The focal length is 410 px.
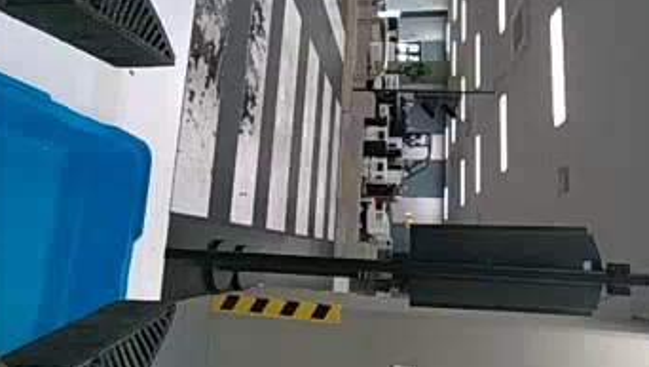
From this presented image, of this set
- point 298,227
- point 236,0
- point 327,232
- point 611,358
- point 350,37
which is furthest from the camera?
point 350,37

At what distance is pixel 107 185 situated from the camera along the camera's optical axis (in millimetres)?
504

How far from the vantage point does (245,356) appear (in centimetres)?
242.7

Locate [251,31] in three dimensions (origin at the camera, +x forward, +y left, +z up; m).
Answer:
(3.012, 0.536, 1.116)

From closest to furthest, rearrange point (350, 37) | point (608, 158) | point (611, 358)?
1. point (611, 358)
2. point (608, 158)
3. point (350, 37)

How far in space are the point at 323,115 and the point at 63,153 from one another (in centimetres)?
523.0

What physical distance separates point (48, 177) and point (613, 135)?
3.68 m

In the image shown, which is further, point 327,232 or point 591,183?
point 327,232

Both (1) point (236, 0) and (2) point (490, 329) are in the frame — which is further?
(1) point (236, 0)

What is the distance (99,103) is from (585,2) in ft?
14.45

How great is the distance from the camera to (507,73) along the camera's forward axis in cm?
567.1

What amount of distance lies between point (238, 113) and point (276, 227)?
1.27 m

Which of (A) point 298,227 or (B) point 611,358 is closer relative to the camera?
(B) point 611,358

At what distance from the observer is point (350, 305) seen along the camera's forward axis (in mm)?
2478

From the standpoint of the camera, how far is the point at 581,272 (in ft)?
4.92

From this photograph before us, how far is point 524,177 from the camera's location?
4794mm

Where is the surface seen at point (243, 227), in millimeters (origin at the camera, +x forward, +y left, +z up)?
(2974, 580, -314)

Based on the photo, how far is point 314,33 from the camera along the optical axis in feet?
16.14

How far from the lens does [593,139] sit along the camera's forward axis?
133.78 inches

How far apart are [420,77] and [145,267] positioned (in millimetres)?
7255

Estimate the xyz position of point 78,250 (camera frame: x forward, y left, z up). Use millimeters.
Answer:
(492, 295, -80)

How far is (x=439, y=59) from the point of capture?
7264 millimetres

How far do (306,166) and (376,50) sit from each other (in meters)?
3.77
